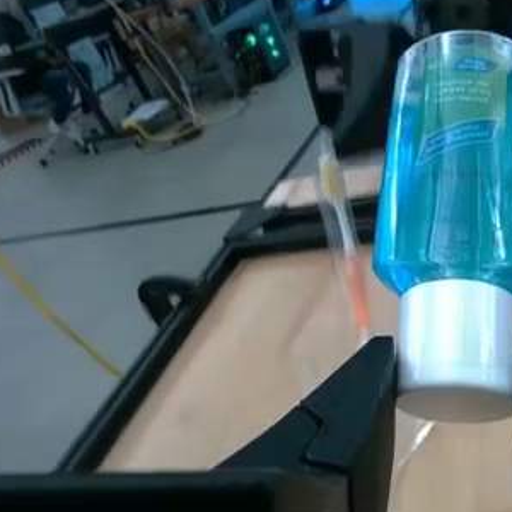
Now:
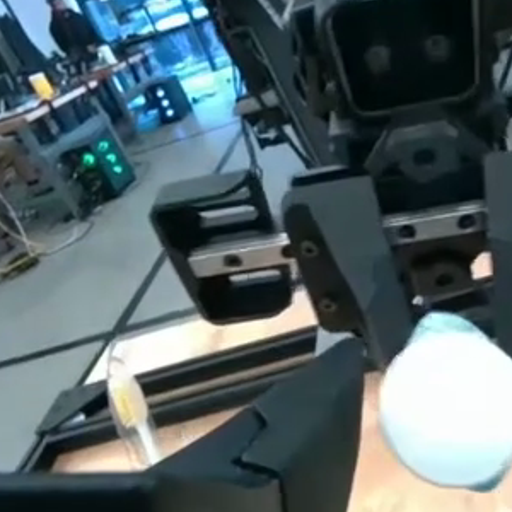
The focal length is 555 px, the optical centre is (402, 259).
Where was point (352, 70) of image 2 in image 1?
moved
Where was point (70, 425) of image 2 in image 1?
[252, 237]
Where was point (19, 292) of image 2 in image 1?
[187, 156]
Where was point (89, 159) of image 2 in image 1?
[251, 40]
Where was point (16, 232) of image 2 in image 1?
[185, 104]
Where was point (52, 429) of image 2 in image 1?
[237, 236]
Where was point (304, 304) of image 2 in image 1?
hidden
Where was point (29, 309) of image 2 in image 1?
[193, 174]
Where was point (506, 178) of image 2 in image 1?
moved
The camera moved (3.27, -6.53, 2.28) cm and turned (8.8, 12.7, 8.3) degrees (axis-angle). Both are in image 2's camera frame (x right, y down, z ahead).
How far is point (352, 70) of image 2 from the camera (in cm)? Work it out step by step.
In image 1: it moved, so can't triangulate
Estimated depth ≈ 16.6 cm
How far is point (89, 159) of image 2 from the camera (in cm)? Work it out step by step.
In image 1: (251, 40)
Lens distortion: small
With the camera's turn undone = (251, 40) rotated by (-8.8, -12.7, -8.3) degrees = (92, 152)
Disparity in y = 152 - 159 = -7 px, too small to triangulate
Estimated depth ≈ 434.5 cm
